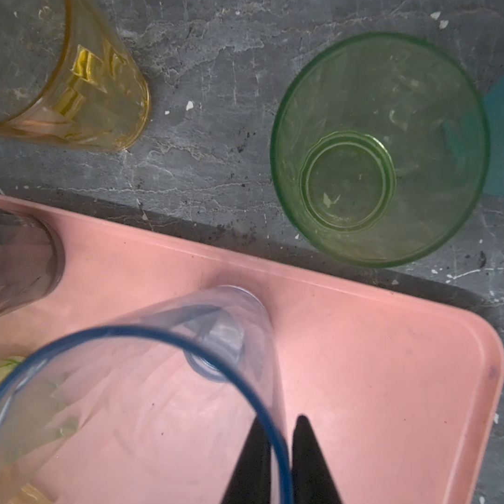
Would the short green tumbler be on the right or left hand side of a person facing the camera head-on?
a) left
b) right
a) left

If this image were displayed mirrored, would the short green tumbler show up on the right or left half?
a) left
b) right
a) left

